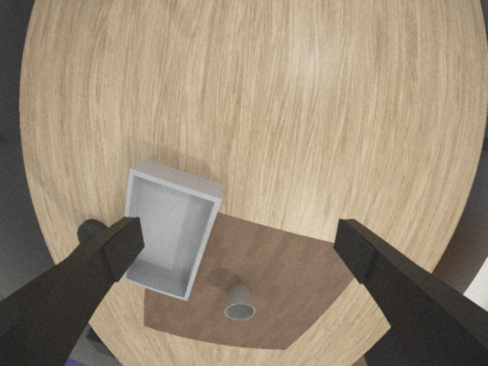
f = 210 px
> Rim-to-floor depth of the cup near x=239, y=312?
about 5.2cm
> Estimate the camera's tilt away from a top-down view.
about 21 deg
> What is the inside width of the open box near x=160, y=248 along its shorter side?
about 11.0cm
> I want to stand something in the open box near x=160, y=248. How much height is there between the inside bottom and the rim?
about 4.3cm
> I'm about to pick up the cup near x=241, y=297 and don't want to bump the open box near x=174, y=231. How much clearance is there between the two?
about 6.8cm
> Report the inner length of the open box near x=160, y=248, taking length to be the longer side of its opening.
about 20.2cm
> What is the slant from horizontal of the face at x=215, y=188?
about 90 deg
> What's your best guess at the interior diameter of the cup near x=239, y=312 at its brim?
about 5.2cm
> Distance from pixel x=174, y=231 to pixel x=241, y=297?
about 16.5cm
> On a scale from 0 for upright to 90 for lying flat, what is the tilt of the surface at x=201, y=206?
about 90 deg
